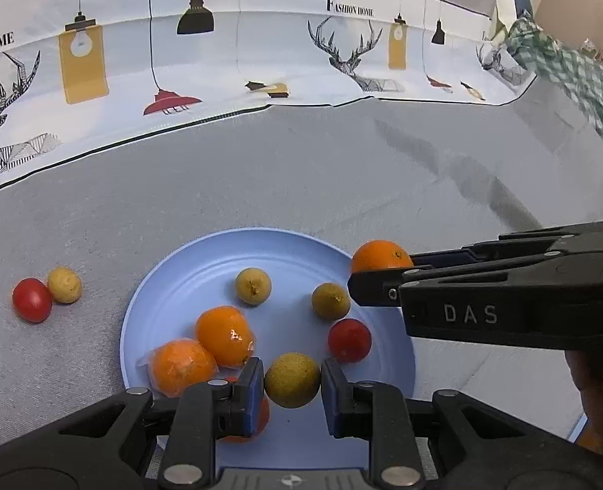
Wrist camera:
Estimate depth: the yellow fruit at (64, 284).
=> about 0.23m
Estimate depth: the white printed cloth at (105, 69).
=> about 0.41m
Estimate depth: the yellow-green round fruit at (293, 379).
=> about 0.13m
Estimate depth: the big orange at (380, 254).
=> about 0.20m
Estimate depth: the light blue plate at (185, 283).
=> about 0.26m
